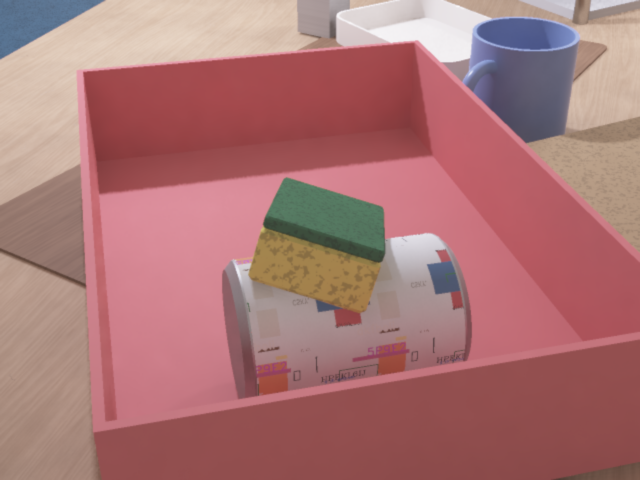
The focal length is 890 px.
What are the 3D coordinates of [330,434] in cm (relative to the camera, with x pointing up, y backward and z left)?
(-7.8, -35.5, -0.4)

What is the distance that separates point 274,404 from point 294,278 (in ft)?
0.248

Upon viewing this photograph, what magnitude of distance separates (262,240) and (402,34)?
22.85 inches

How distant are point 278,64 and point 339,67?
4.8 cm

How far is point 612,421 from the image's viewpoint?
39.4 cm

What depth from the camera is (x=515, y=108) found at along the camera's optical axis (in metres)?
0.667

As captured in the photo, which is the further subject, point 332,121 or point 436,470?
point 332,121

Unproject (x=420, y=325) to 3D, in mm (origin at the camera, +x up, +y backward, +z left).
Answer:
(-40, -411, -47)

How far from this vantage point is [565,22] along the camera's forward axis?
3.194 ft

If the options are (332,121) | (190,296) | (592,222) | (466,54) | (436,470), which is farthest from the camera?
(466,54)

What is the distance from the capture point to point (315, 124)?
703mm

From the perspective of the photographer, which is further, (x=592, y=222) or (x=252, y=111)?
(x=252, y=111)

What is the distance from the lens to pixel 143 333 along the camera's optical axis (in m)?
0.493

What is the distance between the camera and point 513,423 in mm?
378

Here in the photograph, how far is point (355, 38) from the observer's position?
2.891 ft

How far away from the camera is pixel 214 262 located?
0.554 meters

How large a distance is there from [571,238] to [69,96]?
1.628 feet
